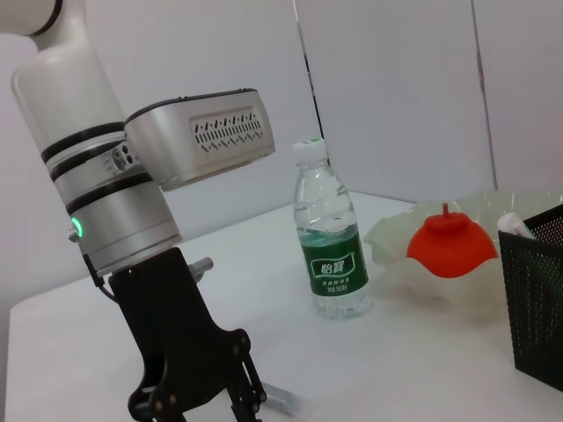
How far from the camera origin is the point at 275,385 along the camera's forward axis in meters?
0.452

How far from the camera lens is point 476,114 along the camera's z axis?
68.9 centimetres

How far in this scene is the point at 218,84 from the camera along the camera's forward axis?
3.087 feet

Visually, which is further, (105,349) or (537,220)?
(105,349)

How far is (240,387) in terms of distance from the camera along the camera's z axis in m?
0.356

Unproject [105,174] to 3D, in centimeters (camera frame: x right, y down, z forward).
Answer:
(-11.0, -2.3, 32.4)

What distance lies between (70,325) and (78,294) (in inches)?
4.58

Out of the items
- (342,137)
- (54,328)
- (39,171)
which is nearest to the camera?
(54,328)

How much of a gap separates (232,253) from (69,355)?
287 mm

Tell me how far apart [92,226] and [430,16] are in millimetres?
553

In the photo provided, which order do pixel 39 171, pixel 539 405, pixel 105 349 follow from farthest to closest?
pixel 39 171 → pixel 105 349 → pixel 539 405

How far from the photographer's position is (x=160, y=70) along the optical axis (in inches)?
35.13

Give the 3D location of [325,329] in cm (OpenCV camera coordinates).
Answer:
(3.7, 11.5, 52.4)

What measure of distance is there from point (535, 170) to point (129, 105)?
2.021 ft

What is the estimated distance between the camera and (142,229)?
1.081ft

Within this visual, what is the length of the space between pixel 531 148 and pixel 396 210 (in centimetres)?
24.7

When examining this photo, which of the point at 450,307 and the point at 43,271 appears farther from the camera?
the point at 43,271

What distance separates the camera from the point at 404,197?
0.877 m

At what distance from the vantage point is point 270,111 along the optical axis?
0.994 meters

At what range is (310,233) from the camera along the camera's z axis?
1.653ft

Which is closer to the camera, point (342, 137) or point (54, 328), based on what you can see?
point (54, 328)

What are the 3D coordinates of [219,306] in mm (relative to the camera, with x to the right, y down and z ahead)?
(-81, 113, 638)

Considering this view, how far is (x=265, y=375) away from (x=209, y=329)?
0.150 m
